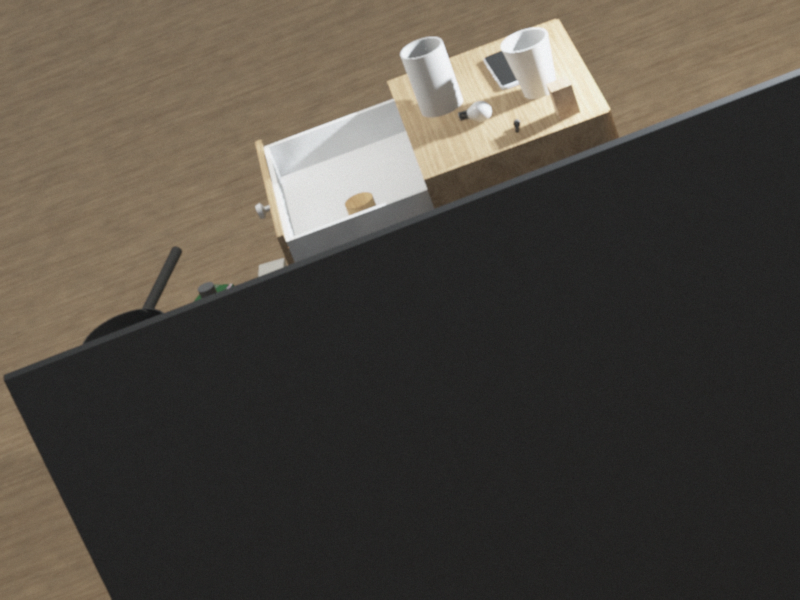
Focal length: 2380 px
Camera-to-point 165,271 range, in centimetres? No need to be exact. about 451cm
Roughly how far is the block @ 563,98 from the cylinder @ 359,203 in the actual scene, in centimetres? No need to be exact. about 40cm
Is distance camera to the bulb @ 476,112 smaller than 250cm? Return a boolean. false
Tell me the distance between the camera and the mug @ 431,77. (in centimetres) No need to be exact. about 400cm
Point 482,35: less than 390cm from camera? Return a boolean. false
Okay, point 304,120 versus point 440,134: which one's closer to the camera? point 440,134
Depth of the block @ 563,98 from the viewer, in centimetres? No need to be exact. about 387cm
What depth would a depth sensor at the camera report for the cylinder @ 359,203, in centimetres? No need to be exact. about 401cm
